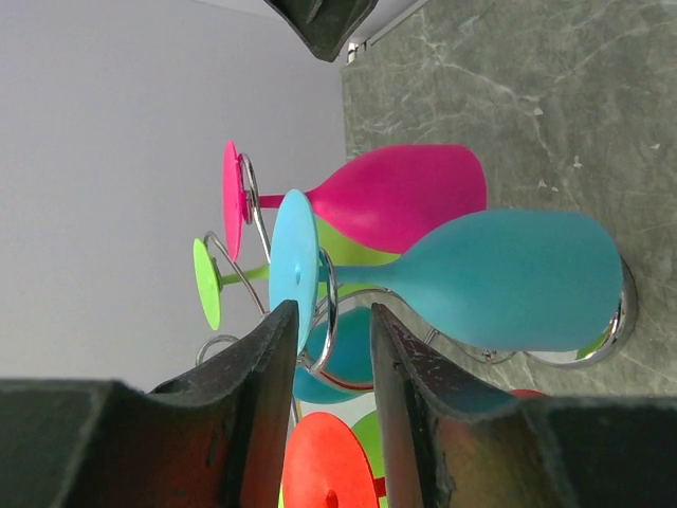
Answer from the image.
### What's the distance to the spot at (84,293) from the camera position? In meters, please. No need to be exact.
I'd estimate 0.55 meters.

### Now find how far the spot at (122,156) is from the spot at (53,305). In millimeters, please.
It comes to 219 millimeters.

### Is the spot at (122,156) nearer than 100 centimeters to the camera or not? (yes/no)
yes

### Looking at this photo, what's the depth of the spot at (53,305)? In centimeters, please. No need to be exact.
About 54 centimeters.

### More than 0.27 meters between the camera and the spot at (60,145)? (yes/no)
yes

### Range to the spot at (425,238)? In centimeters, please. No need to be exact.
The spot at (425,238) sits about 22 centimeters away.

